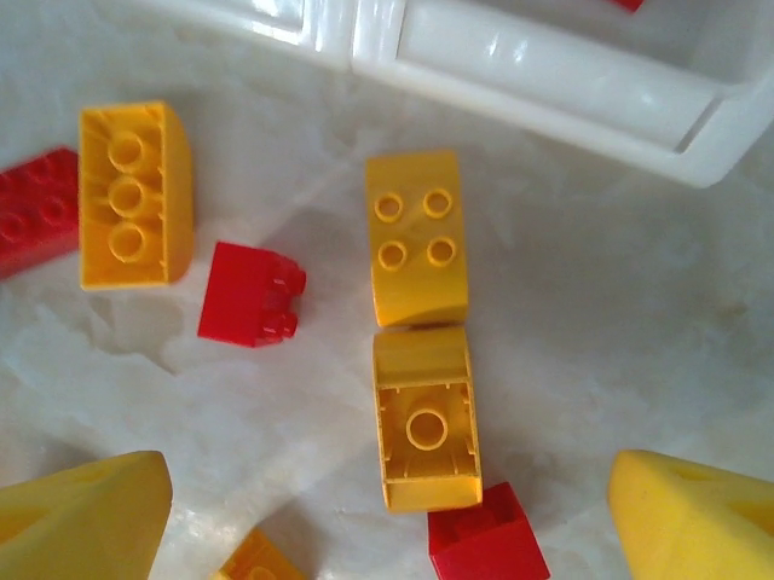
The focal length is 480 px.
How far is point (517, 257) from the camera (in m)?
0.175
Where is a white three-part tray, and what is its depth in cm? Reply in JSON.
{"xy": [662, 90], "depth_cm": 13.2}
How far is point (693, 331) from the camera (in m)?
0.169
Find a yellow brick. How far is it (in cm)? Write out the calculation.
Location: (136, 199)
Edges: (132, 104), (138, 286)
Size in the image = √((138 − 132)² + (286 − 104)²) = 182 px
Real size ≈ 6.3 cm
Depth = focal length × real size / size in the image = 480 × 6.3 / 182 = 16.6 cm
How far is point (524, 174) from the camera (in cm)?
17.6
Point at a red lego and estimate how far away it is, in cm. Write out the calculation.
Location: (39, 190)
Edges: (39, 156), (39, 264)
Size in the image = 264 − 156 = 108 px
Real size ≈ 4.1 cm
Depth = focal length × real size / size in the image = 480 × 4.1 / 108 = 18.2 cm
